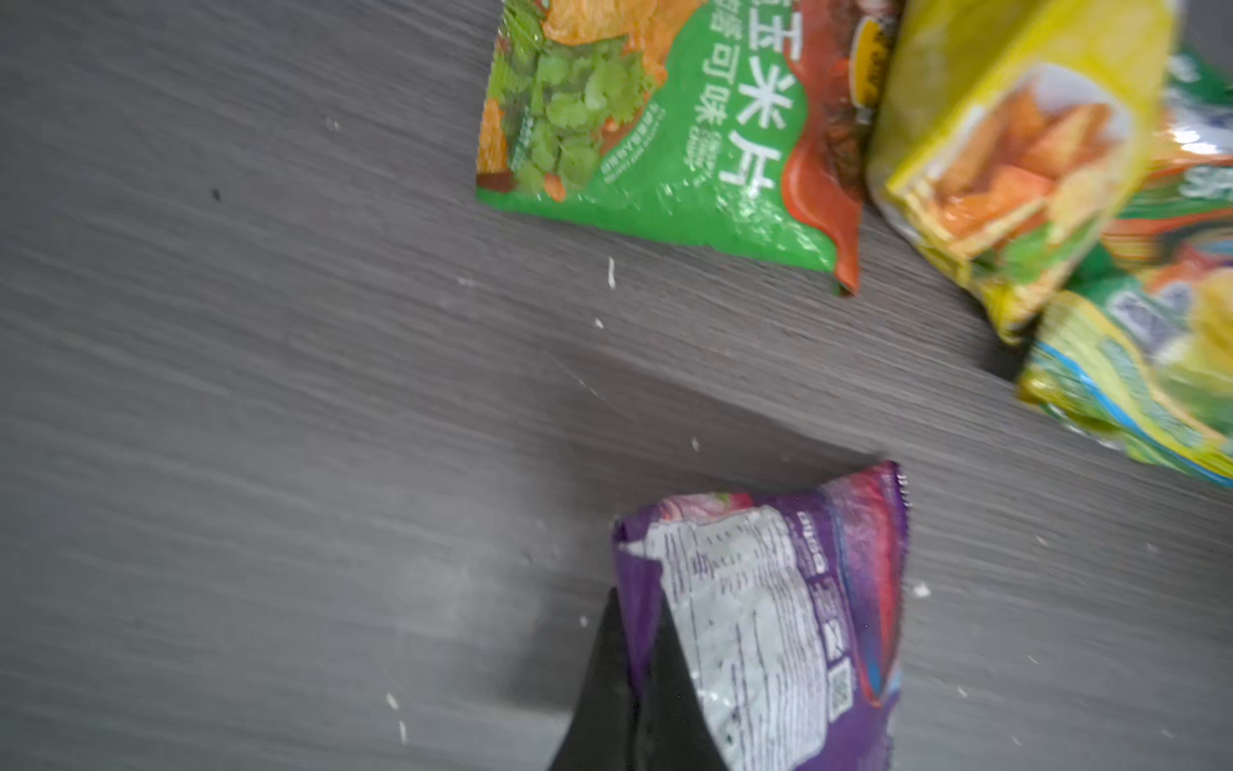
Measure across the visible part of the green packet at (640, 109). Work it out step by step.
Physical size ≈ 12.0 cm
Edges: (488, 86), (864, 143)
Apparent size = sqrt((864 - 488)^2 + (143 - 86)^2) = 380 px
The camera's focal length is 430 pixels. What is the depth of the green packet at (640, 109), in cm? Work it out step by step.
Depth = focal length * physical size / apparent size = 430 * 12.0 / 380 = 13.6 cm
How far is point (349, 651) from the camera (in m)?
0.144
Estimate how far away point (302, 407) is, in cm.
14.0
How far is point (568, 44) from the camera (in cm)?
13.3
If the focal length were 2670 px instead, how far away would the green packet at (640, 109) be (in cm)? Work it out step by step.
Depth = focal length * physical size / apparent size = 2670 * 12.0 / 380 = 84.3 cm
